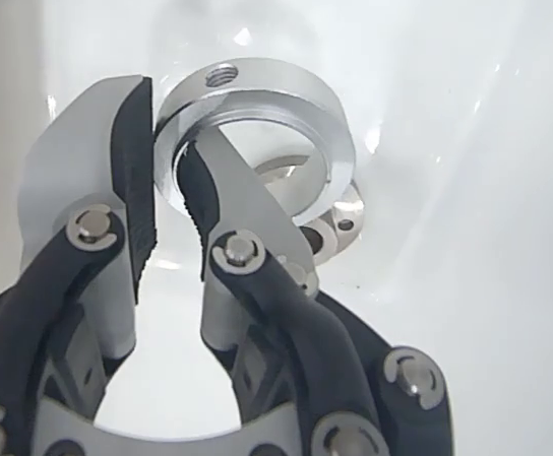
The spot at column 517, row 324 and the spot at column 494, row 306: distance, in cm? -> 2.1 cm.
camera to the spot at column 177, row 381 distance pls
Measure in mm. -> 315 mm.
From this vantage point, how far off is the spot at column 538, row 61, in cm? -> 19.0 cm.
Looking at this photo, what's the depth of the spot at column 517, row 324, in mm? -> 287 mm.
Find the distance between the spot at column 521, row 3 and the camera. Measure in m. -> 0.175 m.
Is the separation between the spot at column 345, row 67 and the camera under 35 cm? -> Yes.
